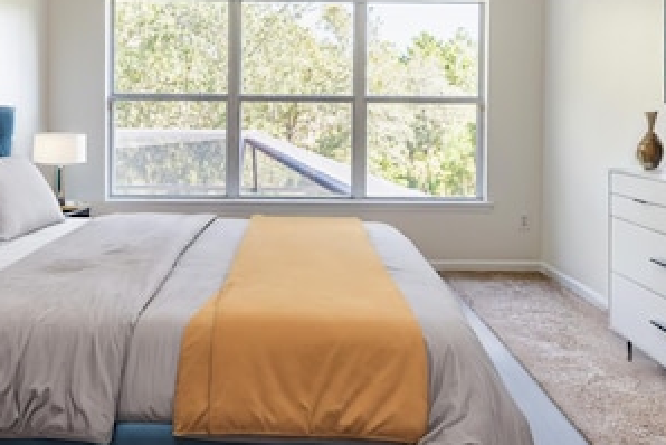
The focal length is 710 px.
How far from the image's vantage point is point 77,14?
16.6 feet

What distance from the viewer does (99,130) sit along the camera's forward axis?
521 cm

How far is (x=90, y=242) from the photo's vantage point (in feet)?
9.44

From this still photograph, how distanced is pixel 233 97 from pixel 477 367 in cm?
372

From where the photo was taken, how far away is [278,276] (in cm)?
243

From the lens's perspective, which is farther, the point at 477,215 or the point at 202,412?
the point at 477,215

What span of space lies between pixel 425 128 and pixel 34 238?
3.18m

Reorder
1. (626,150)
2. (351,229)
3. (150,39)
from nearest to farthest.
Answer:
(351,229) → (626,150) → (150,39)

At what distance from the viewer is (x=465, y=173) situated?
18.2ft

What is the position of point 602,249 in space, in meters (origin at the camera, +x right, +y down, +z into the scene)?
(1.63, 0.14, 4.48)

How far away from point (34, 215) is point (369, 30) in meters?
2.97

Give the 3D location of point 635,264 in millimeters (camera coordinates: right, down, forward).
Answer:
(1363, 175, 3360)

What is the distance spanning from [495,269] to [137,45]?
318 centimetres

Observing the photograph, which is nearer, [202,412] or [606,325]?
[202,412]

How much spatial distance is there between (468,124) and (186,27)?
228 cm

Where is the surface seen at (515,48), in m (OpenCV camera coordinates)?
(1.36, -1.31, 5.28)

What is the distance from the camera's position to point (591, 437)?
2808mm

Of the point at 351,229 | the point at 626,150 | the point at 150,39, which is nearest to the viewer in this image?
the point at 351,229

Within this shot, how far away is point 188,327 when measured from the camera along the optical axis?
2.02 meters

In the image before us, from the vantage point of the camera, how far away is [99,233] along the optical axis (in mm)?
3064

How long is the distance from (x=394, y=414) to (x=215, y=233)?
1536 mm

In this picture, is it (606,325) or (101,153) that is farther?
(101,153)

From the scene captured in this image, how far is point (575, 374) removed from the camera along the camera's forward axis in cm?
343
